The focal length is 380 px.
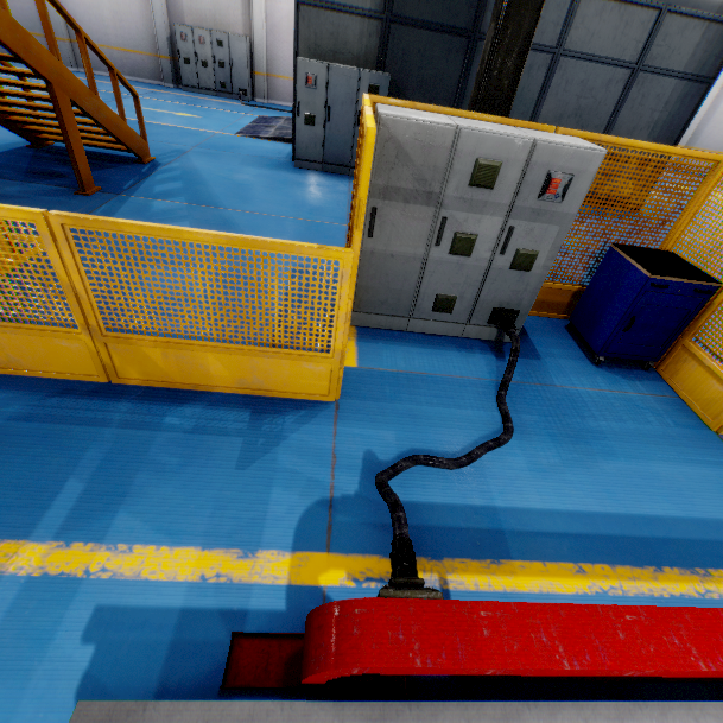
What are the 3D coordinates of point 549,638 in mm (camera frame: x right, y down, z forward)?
(877, 1289, 1778)

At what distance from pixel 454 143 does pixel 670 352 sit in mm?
3658

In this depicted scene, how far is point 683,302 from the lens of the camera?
4.04m

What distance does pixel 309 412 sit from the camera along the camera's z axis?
3.44 m

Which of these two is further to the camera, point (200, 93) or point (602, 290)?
point (200, 93)

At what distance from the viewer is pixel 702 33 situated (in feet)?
27.4

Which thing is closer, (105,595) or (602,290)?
(105,595)

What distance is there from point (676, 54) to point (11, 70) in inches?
516

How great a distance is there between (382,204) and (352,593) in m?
3.21

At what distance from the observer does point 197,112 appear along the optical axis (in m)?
13.2

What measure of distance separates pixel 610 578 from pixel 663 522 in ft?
2.70

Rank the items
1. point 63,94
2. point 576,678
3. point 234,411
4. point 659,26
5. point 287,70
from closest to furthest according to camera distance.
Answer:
point 576,678
point 234,411
point 63,94
point 659,26
point 287,70

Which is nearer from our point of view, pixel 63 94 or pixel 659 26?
pixel 63 94

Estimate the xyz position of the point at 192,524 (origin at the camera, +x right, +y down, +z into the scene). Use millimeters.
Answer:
(-1122, 1081, 2568)

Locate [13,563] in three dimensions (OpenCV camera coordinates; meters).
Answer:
(-2.03, 1.17, 2.27)

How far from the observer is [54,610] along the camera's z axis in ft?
6.97

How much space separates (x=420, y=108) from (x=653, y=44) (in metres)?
9.06

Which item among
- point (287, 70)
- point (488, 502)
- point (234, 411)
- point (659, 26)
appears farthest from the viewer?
point (287, 70)

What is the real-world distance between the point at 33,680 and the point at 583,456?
4.02 meters

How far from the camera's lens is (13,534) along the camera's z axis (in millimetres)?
2387

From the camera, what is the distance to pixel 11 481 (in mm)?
2633

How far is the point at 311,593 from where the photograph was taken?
235 centimetres

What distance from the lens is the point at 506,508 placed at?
2957 mm
